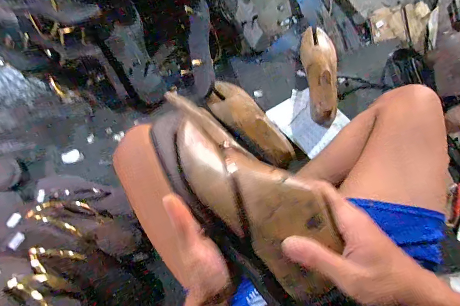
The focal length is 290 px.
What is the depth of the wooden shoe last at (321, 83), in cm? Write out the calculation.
Edge pixels: (309, 27), (328, 127)
True size ≈ 22.1 cm
Apparent size = sqrt((328 - 309)^2 + (127 - 27)^2) = 102 px
Distance = focal length * true size / apparent size = 290 * 22.1 / 102 = 62.8 cm
